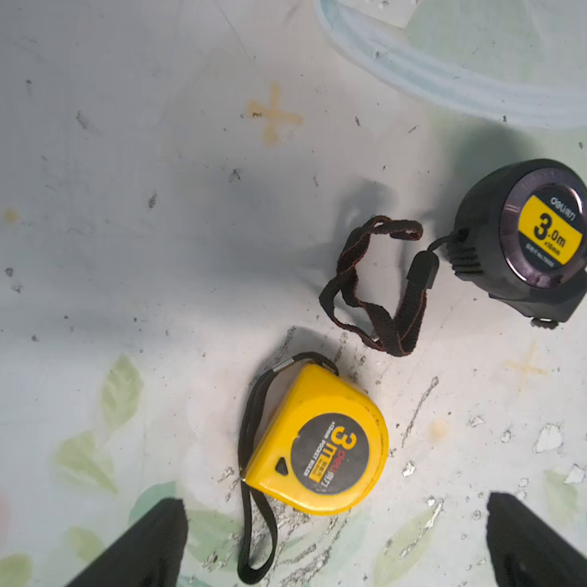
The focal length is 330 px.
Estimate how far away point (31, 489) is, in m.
0.142
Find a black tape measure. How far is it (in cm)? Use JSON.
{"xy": [519, 241], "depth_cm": 13.9}
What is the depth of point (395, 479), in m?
0.181
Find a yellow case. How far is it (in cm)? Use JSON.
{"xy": [327, 422], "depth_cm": 14.1}
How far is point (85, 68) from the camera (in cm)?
12.8
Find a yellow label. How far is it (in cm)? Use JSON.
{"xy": [546, 229], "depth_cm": 14.1}
